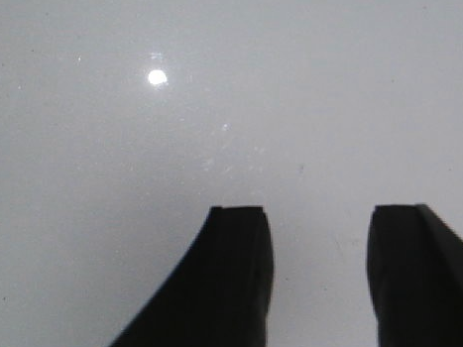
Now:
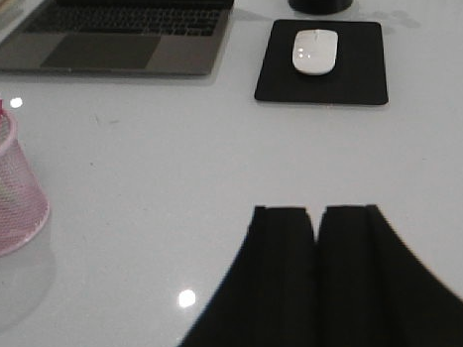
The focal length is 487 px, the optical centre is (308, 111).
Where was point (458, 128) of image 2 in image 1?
out of view
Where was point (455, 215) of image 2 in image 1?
[448, 82]
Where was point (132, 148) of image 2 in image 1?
out of view
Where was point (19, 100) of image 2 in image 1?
out of view
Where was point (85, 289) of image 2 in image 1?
[8, 132]
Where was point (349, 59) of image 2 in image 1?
out of view
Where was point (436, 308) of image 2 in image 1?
on the gripper
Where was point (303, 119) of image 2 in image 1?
out of view
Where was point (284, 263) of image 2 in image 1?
on the gripper
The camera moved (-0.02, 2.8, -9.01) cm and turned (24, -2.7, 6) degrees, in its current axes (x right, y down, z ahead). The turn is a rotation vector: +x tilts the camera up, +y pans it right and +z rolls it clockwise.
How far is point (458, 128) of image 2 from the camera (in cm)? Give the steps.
Same point in image 1: out of view, so can't triangulate
Depth by eye ≈ 55.4 cm
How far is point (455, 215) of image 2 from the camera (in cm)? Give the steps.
Same point in image 1: (448, 82)
Lens distortion: small
With the camera's turn undone = (448, 82) rotated by (-24, 2.7, -6) degrees = (490, 277)
Parallax in y = 277 - 215 = 62 px
Pixels from centre = 277 - 111 = 166 px
Depth = (focal length * move down - pixels from centre * move ahead) / parallax = (487 * 2.8 - 166 * (-9.01)) / 62 = (1363.6 - (-1495.66)) / 62 = 2859.26 / 62 = 46.1 cm
